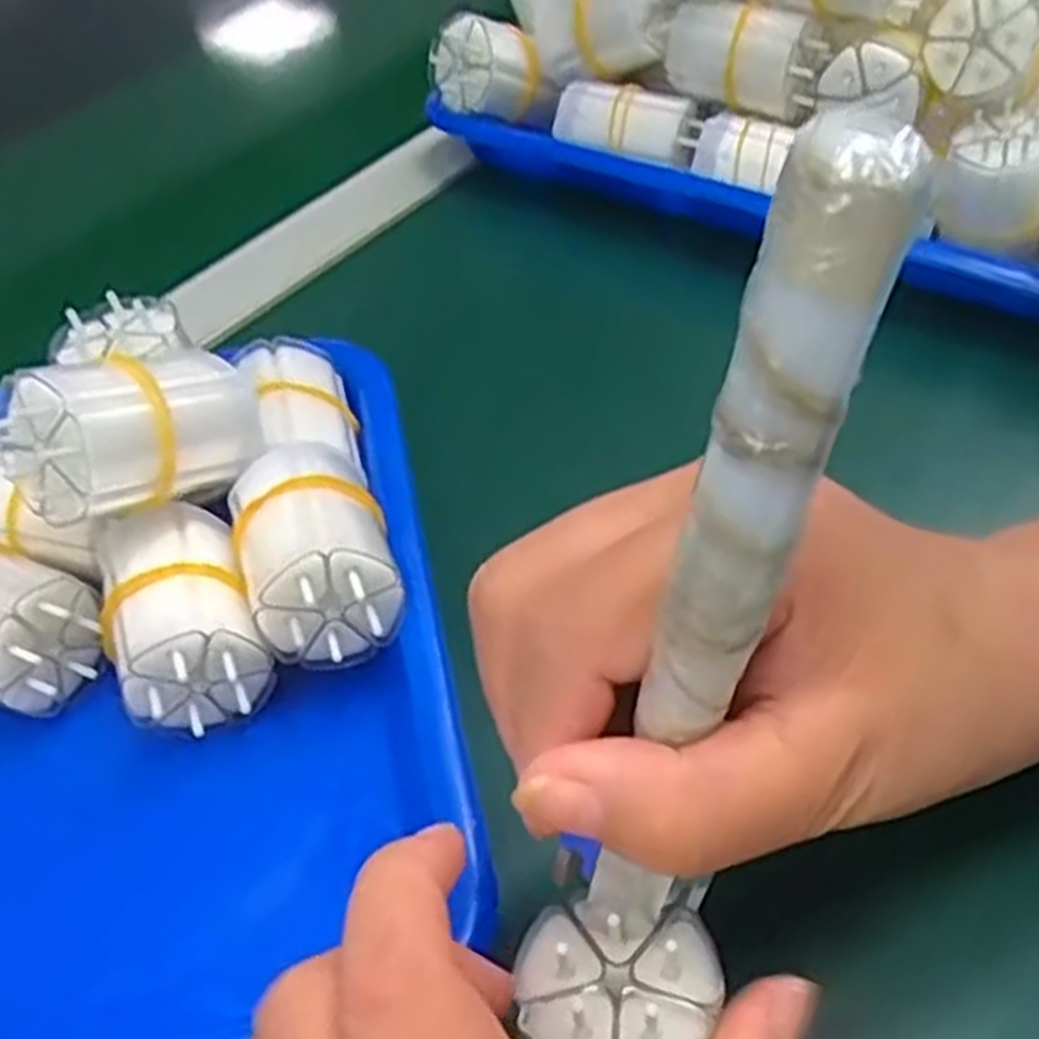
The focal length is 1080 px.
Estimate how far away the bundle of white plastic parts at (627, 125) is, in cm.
45.1
